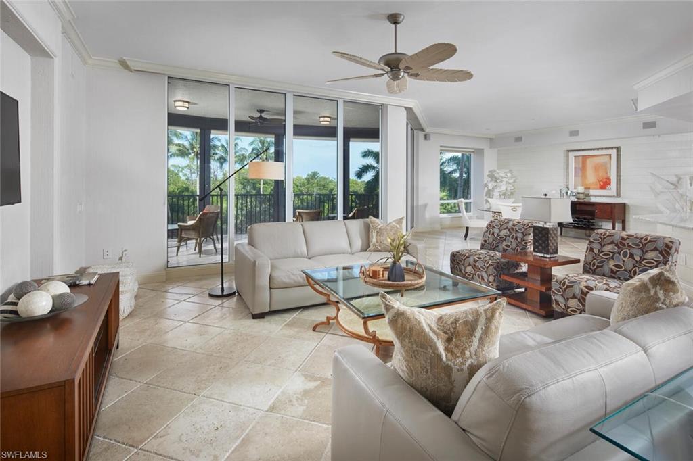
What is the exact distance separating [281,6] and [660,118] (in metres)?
8.18

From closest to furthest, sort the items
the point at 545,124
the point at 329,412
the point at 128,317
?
1. the point at 329,412
2. the point at 128,317
3. the point at 545,124

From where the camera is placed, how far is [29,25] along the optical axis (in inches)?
91.8

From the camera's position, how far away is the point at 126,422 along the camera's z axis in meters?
1.90

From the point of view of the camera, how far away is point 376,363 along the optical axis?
1.30m

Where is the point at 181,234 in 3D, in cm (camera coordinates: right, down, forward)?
(-222, 5, 497)

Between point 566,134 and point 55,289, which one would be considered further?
point 566,134

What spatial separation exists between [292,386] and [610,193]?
9.38 metres

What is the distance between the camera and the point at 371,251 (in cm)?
442

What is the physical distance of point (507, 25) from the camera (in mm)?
3533

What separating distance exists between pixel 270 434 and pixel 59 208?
105 inches

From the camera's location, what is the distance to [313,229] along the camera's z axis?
4.33 m

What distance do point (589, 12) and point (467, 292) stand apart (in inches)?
109

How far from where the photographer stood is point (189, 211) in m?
5.04

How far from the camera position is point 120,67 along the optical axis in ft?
14.8

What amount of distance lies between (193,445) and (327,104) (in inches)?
204

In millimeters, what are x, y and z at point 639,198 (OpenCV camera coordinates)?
(6450, -707, 8148)

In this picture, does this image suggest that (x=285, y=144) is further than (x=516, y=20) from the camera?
Yes

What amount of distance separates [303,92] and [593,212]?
7.23m

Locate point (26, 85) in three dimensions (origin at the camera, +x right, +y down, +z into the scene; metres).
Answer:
(-2.26, -1.03, 2.62)

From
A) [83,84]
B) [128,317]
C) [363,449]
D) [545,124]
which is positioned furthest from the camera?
[545,124]

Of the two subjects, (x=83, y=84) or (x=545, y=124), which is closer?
(x=83, y=84)

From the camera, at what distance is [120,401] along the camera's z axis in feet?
6.82
